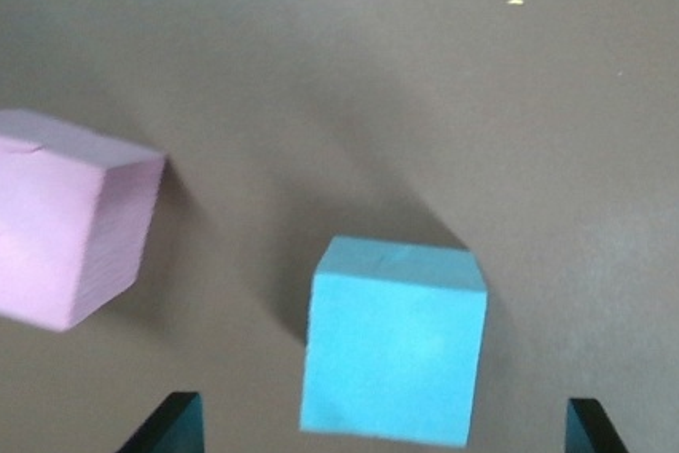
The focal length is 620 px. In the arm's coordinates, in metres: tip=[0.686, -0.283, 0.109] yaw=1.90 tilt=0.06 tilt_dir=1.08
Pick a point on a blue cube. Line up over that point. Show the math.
Blue cube: pixel (396, 308)
Where the gripper would land: (388, 353)
Error right in the picture: about 0.003 m
Error up in the picture: about 0.016 m
Picture right, in the arm's axes = (cos(yaw), sin(yaw)) = (cos(1.90), sin(1.90)) = (-0.323, 0.946)
Picture up, in the arm's axes = (-sin(yaw), cos(yaw)) = (-0.946, -0.323)
Move = error right * picture right + error up * picture up = 0.003 * (-0.323, 0.946) + 0.016 * (-0.946, -0.323) = (-0.016, -0.002) m
New position = tip + move = (0.686, -0.283) + (-0.016, -0.002) = (0.670, -0.285) m
Distance to move = sqrt((-0.016)^2 + (-0.002)^2) = 0.016 m
Already lined up (within 0.02 m)? 0.016 < 0.02, so yes
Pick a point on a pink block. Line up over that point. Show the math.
Pink block: pixel (31, 212)
Where the gripper would land: (388, 353)
Error right in the picture: about -0.119 m
Error up in the picture: about 0.052 m
Picture right, in the arm's axes = (cos(yaw), sin(yaw)) = (cos(1.90), sin(1.90)) = (-0.323, 0.946)
Picture up, in the arm's axes = (-sin(yaw), cos(yaw)) = (-0.946, -0.323)
Move = error right * picture right + error up * picture up = -0.119 * (-0.323, 0.946) + 0.052 * (-0.946, -0.323) = (-0.011, -0.129) m
New position = tip + move = (0.686, -0.283) + (-0.011, -0.129) = (0.675, -0.412) m
Distance to move = sqrt((-0.011)^2 + (-0.129)^2) = 0.129 m
Already lined up (within 0.02 m)? 0.129 >= 0.02, so no
